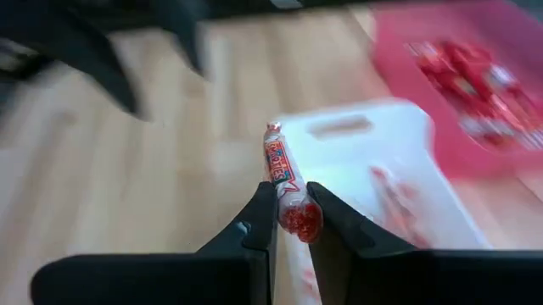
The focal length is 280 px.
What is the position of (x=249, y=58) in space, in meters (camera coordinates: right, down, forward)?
(-0.032, -0.147, 0.437)

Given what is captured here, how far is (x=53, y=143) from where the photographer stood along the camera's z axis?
13.31 inches

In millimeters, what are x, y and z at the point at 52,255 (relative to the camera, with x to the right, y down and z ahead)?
(-201, 97, 251)

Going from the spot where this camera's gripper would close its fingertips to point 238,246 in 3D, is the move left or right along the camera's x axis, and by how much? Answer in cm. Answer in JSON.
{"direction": "left", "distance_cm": 1.7}

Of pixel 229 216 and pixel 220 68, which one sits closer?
pixel 229 216

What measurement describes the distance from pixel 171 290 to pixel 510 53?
1.682 feet

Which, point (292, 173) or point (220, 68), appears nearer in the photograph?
point (292, 173)

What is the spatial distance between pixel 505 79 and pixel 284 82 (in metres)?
0.273

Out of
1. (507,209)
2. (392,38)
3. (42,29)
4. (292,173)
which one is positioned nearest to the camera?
(292,173)

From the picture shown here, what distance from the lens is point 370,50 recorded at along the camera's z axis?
43.8 cm

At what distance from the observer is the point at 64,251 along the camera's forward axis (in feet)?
0.833

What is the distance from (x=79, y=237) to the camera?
26.2cm

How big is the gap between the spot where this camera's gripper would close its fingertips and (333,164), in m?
0.188

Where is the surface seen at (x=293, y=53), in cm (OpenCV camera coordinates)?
(3.8, -15.4, 43.9)

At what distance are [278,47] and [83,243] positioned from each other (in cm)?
37.5

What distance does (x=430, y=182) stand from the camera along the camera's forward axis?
23.9cm

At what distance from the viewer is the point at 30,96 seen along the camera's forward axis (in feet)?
1.305

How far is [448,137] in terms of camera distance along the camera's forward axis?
265 mm

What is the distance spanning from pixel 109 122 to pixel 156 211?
0.523ft

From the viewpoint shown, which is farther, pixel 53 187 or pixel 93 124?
pixel 93 124

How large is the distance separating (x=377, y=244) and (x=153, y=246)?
0.244 meters

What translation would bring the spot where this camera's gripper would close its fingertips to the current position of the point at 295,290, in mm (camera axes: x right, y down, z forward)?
(11, 98, 119)

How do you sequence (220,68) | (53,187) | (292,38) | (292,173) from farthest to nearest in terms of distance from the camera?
1. (292,38)
2. (220,68)
3. (53,187)
4. (292,173)

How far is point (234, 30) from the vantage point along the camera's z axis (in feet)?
1.611

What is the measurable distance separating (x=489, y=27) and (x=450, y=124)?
0.866 feet

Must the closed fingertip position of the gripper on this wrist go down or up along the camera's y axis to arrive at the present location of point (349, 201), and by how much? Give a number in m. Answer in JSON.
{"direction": "down", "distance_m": 0.031}

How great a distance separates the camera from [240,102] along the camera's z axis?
372mm
